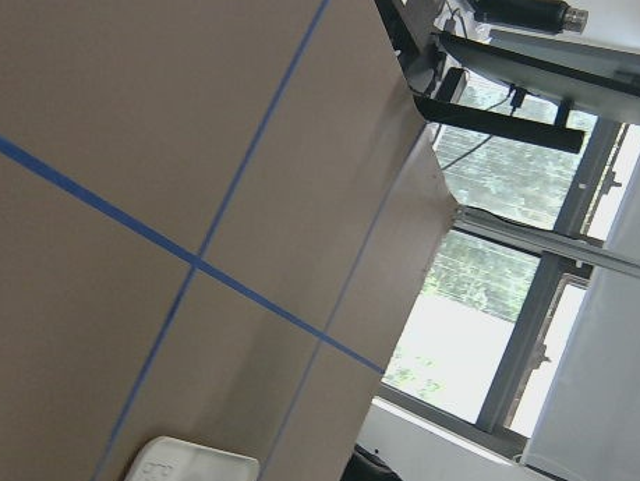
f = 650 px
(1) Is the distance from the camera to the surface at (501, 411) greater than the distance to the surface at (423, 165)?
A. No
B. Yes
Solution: B
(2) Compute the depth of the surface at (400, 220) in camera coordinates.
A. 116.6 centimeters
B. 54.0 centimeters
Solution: A
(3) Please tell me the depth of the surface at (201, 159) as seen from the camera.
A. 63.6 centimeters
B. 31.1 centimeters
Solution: A
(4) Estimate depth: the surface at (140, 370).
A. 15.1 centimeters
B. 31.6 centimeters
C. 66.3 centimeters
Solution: C
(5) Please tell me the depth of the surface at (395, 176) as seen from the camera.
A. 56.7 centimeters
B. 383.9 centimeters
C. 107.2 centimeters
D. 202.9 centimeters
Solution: C
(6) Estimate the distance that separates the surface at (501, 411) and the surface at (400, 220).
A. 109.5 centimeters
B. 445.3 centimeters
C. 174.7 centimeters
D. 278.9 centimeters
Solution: C
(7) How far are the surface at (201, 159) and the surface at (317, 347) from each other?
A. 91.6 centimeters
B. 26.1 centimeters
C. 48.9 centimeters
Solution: C
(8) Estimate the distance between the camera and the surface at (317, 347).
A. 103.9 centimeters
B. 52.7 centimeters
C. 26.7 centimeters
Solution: A
